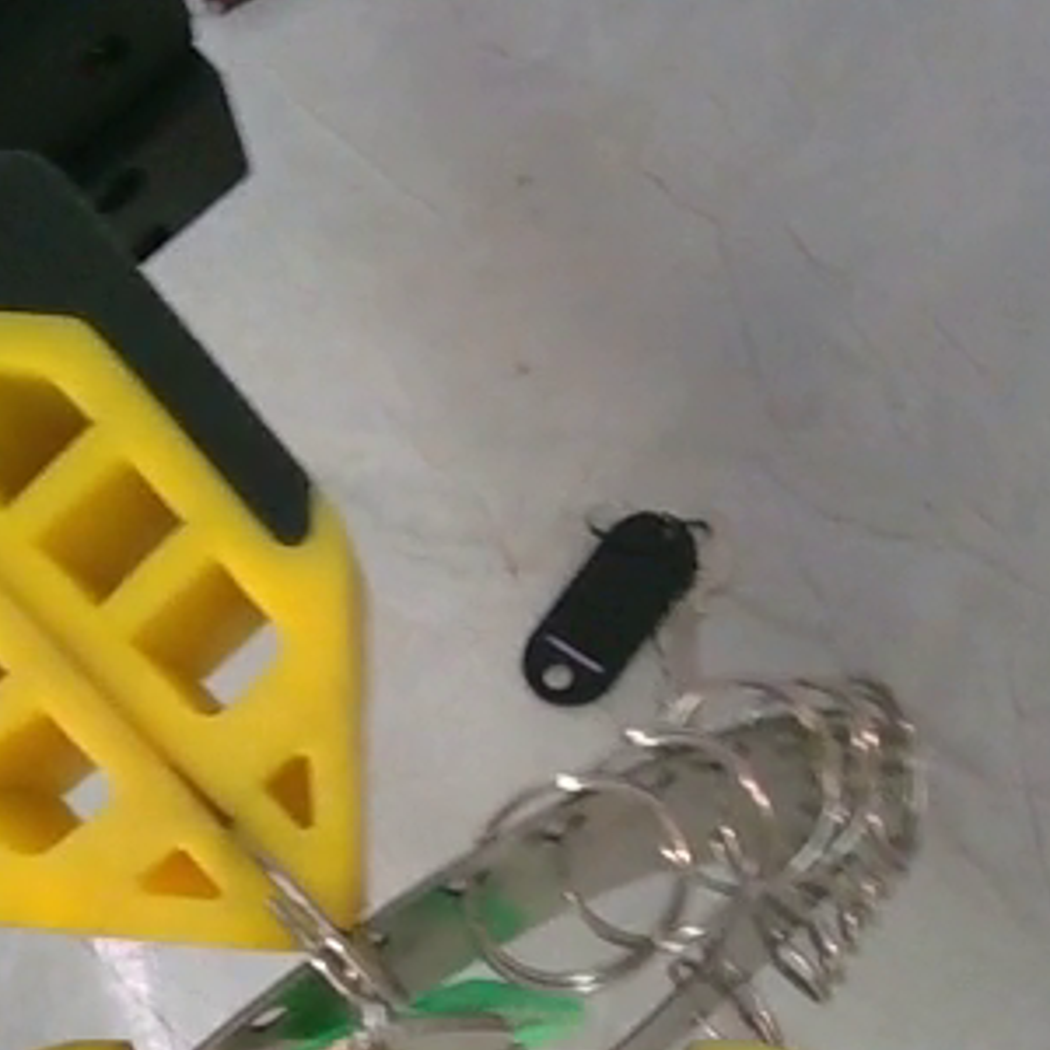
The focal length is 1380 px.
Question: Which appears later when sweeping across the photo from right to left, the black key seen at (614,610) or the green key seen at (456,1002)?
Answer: The green key.

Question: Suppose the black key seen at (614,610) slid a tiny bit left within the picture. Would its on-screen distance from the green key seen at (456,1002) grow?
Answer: No.

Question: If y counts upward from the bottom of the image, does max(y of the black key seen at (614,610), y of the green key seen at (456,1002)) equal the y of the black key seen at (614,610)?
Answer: Yes.

